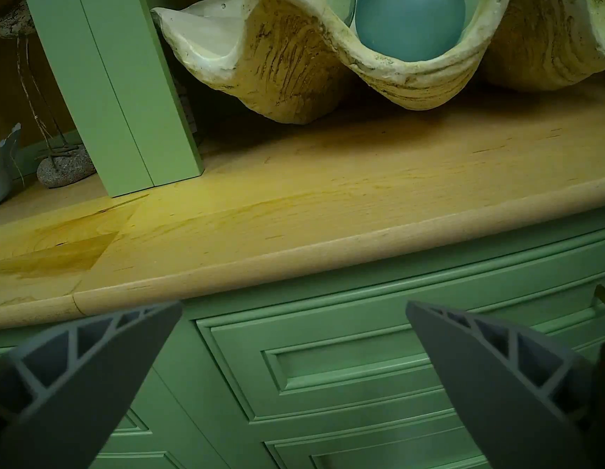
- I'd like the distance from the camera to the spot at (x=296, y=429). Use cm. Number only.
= 32.4
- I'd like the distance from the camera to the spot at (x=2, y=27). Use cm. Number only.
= 35.0
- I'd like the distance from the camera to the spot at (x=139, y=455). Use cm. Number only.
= 34.9
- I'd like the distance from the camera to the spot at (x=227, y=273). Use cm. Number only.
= 21.8
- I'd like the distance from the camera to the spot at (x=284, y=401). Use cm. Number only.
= 29.9
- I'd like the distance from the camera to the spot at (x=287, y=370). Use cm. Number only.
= 28.9
